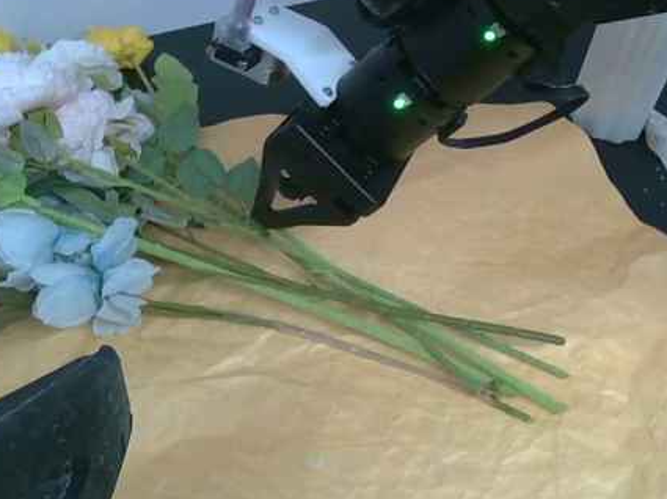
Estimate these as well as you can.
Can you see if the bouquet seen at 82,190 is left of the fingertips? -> Yep
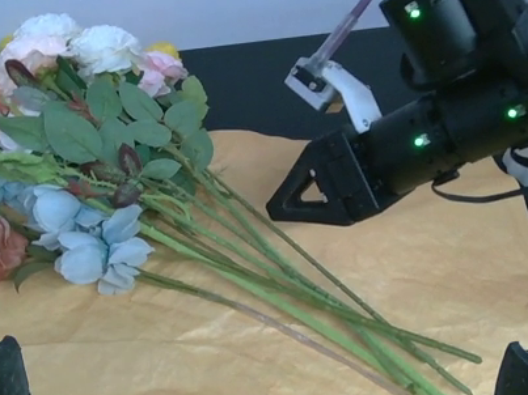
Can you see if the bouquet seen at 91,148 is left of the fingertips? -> Yep
